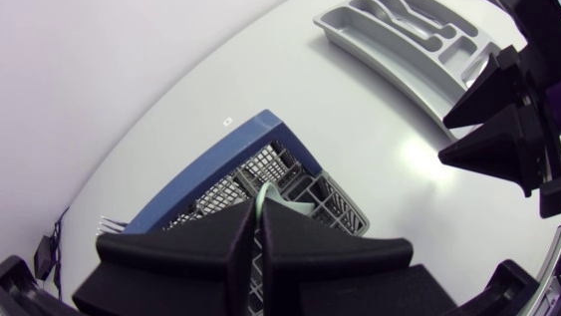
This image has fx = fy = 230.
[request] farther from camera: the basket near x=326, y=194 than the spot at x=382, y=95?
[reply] no
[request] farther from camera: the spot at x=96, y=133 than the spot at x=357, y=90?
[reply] yes
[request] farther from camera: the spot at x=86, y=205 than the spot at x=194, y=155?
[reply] yes
